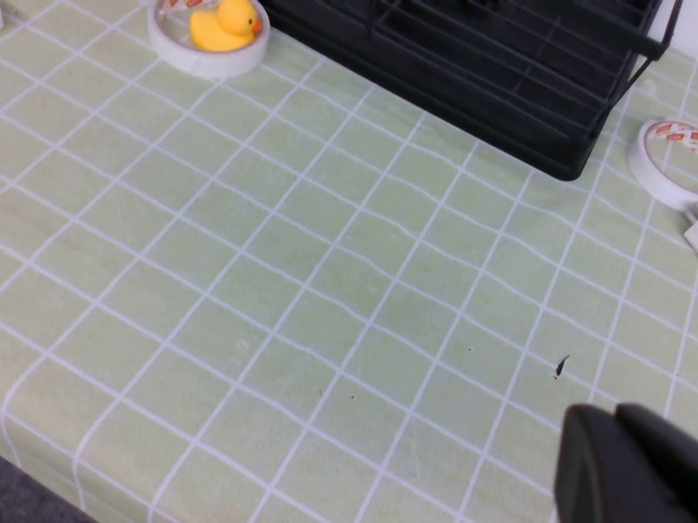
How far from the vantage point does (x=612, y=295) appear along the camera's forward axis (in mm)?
465

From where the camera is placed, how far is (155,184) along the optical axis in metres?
0.44

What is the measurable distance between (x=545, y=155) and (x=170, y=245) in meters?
0.29

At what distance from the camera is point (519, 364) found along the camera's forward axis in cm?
42.0

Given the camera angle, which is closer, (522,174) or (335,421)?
(335,421)

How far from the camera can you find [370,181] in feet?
1.56

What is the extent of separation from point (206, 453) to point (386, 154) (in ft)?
0.84

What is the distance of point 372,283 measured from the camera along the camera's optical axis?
0.43 metres

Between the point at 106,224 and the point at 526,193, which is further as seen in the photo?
the point at 526,193

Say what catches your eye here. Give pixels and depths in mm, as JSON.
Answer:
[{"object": "rack", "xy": [491, 87], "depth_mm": 517}]

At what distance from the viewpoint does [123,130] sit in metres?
0.46

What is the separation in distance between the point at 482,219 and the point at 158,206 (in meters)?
0.23

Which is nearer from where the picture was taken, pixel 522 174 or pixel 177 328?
pixel 177 328

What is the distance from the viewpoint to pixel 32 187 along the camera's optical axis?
417mm

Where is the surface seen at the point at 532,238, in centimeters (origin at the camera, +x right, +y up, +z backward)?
(13.4, 2.8, -47.9)

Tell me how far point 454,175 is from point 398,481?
0.24 meters

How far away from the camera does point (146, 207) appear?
0.43 m

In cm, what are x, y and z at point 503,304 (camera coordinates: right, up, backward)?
(10.4, -1.9, -44.2)
